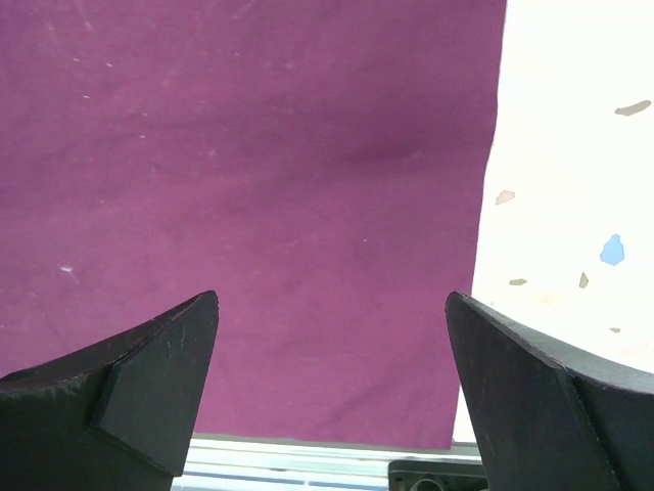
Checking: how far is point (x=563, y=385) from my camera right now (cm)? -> About 7 centimeters
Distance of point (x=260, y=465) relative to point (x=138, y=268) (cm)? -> About 25 centimeters
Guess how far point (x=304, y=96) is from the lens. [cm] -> About 19 centimeters
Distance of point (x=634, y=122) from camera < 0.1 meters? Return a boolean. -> False
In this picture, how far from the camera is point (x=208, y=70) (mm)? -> About 190 millimeters
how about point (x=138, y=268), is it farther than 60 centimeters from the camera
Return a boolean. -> False
